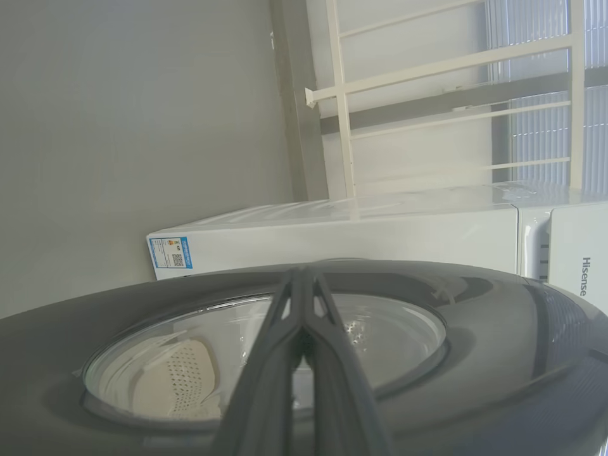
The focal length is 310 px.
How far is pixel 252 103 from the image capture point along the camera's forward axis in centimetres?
97.4

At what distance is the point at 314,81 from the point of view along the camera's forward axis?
1151 millimetres

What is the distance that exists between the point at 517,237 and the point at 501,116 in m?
0.817

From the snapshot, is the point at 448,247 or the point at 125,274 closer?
the point at 448,247

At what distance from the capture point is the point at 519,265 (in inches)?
14.76

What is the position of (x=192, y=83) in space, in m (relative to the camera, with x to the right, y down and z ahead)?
(-0.277, -0.358, 0.760)

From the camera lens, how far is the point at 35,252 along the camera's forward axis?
0.466 meters

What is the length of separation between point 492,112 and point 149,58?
0.996 metres

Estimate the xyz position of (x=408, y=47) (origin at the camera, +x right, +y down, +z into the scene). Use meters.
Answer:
(0.344, -0.596, 0.991)

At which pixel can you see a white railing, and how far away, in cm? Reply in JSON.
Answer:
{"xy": [444, 63], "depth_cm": 95.0}

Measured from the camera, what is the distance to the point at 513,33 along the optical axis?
888mm

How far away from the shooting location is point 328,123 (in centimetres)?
115.1

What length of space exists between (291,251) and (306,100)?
2.588 feet

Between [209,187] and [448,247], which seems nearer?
[448,247]

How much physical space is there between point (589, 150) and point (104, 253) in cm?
134.7

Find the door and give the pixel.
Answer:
(508, 329)

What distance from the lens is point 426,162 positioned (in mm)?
1107

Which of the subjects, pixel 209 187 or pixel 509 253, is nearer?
pixel 509 253

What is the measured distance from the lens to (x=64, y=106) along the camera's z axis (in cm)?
50.9
